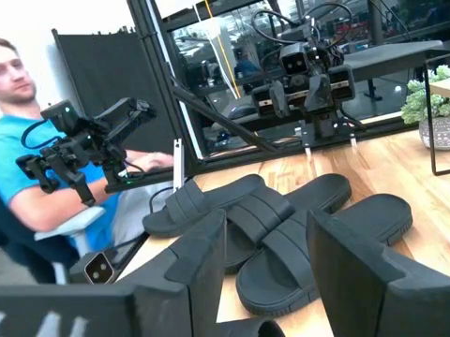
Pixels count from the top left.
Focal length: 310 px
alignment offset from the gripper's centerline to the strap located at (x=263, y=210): 2.0 centimeters to the right, 14.1 centimeters down
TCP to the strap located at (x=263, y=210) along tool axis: 27.1 centimeters
